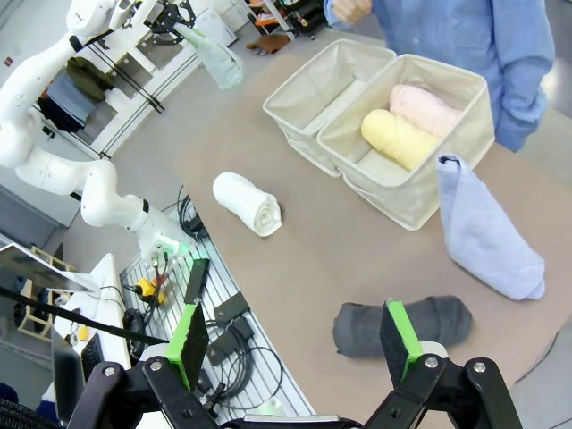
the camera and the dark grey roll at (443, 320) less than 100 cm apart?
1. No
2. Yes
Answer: 2
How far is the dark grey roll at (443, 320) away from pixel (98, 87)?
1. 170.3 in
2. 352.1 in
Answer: 1
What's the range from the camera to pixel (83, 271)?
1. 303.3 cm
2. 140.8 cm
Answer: 1
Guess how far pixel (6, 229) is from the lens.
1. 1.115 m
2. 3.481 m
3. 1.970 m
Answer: 2
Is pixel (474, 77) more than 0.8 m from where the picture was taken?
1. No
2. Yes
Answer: 1
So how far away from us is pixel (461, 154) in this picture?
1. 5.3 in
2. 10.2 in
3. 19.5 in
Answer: 3
